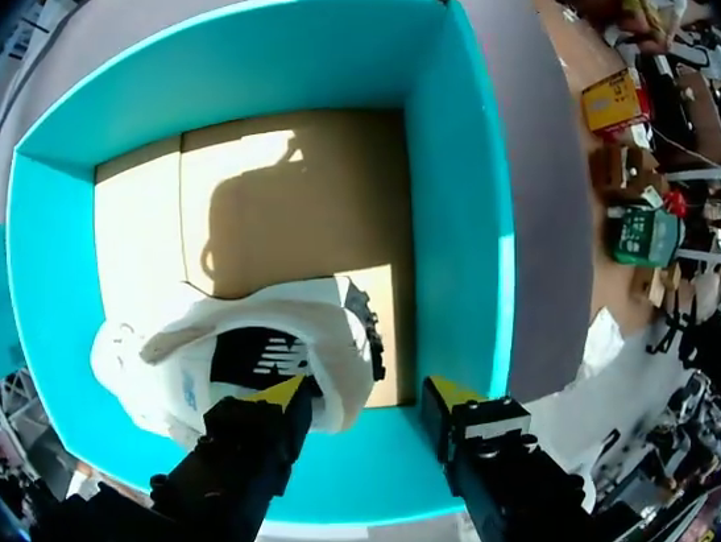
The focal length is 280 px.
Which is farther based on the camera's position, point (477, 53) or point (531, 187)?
point (531, 187)

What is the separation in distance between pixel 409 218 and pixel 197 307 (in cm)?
20.5

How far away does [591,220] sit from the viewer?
248 mm

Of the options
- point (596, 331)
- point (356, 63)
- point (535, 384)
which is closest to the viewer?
point (356, 63)

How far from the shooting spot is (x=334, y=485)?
5.77 inches

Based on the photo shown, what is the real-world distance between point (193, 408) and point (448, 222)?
180 millimetres

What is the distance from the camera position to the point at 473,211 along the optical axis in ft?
0.391

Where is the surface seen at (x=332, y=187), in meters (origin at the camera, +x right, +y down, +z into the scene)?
(-0.023, -0.069, 0.225)

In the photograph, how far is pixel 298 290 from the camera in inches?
8.47

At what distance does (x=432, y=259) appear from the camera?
0.186 metres

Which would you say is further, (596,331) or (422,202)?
(596,331)

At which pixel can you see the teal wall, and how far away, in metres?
(458, 252), 0.143 metres

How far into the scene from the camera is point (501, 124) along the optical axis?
0.229m

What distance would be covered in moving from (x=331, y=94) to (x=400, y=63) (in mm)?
65

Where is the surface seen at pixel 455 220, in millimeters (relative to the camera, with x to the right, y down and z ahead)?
(51, -27, 142)

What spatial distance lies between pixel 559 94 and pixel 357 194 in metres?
0.290

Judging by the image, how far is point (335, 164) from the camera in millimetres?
223

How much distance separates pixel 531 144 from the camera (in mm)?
232
